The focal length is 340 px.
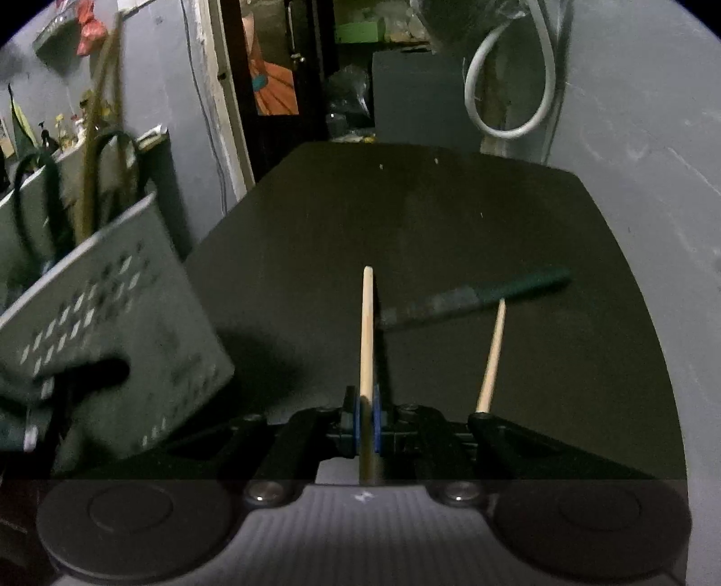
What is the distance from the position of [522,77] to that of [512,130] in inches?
5.33

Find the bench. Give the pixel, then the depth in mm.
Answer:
(451, 217), 357 mm

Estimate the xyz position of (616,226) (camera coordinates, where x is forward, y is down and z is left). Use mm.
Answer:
(327, -114, -318)

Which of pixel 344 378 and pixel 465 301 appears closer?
pixel 344 378

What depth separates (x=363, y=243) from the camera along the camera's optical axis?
13.06 inches

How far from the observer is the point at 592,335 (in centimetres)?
23.7

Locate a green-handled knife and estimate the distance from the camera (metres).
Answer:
(478,295), 0.274 metres

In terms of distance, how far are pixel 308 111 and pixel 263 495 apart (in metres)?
1.755

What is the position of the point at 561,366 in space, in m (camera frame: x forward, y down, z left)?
(0.220, 0.039, -0.148)

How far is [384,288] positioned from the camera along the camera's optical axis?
0.285 m

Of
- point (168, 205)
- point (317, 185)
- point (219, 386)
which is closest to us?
point (219, 386)

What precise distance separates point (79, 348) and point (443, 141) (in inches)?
45.85

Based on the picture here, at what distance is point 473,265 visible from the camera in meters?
0.300

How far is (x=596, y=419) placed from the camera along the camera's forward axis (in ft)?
0.616

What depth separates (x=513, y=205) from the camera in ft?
1.231

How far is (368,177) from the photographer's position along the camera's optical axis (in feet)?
1.430

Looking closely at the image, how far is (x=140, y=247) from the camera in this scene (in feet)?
0.421

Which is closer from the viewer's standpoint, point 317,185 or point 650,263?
point 650,263

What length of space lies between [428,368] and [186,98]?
101.7 cm
